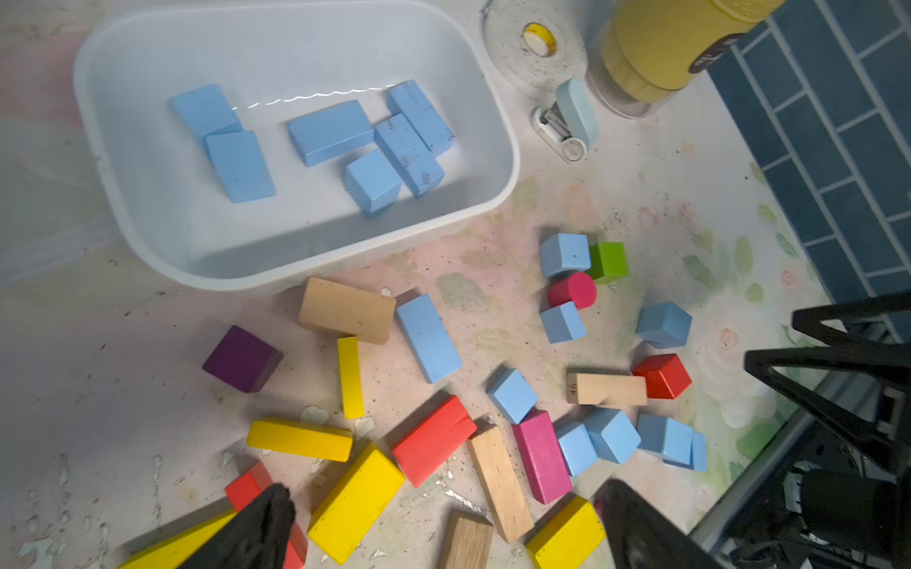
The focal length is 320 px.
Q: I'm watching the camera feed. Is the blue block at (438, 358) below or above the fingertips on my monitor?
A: The blue block at (438, 358) appears above the fingertips in the photo.
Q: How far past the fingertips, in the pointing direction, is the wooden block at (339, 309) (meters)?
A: Close to 0.13 m.
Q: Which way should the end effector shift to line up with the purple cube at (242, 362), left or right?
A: Should be left.
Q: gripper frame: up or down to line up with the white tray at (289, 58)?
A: For pointing at the white tray at (289, 58), the required vertical shift in the gripper frame is up.
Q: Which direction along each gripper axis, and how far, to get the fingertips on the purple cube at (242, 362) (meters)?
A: It's 0.12 m to the left, 0.03 m down and 0.10 m forward in the gripper's frame.
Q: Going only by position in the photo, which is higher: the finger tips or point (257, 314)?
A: In the photo, point (257, 314) appears higher than the finger tips.
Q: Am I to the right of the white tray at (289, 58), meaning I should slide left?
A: Yes.
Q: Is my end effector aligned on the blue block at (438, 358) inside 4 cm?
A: No.
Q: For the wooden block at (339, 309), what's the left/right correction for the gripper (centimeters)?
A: Best guess: 7 cm to the left.
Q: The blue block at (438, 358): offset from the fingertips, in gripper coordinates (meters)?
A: The fingertips will meet the blue block at (438, 358) after a gripper-frame move of 0.01 m to the left, 0.06 m down and 0.14 m forward.
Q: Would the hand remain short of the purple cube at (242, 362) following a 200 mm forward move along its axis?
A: No.
